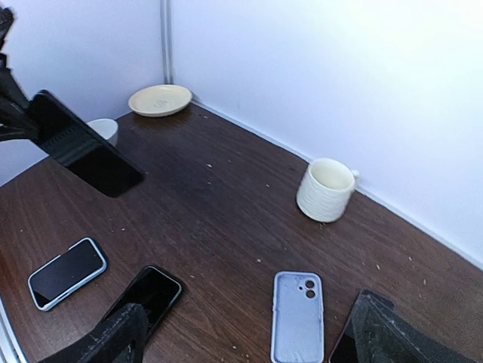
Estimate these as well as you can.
Prompt: In the wrist camera image, does the dark phone at column 72, row 144 need to be moved right or left to be at the light blue case at column 297, row 323?
Response: Right.

Prompt: Compared with the black phone at column 156, row 290, is the dark phone at column 72, row 144 on the right or the left in the picture?
Response: Left.

Prompt: In the image, going from the dark phone at column 72, row 144 to the light blue case at column 297, row 323, is the direction up or down?
Response: Down.

Prompt: Does sliding the black phone at column 156, row 290 across to the dark phone at column 72, row 144 bring it closer to the camera or take it farther from the camera?
Response: Closer.

Prompt: To end up at the light blue case at column 297, row 323, does the dark phone at column 72, row 144 have to move farther from the camera or closer to it?
Response: Farther.

Prompt: In the picture, does the path from the black phone at column 156, row 290 to the dark phone at column 72, row 144 go down or up?
Response: Up.

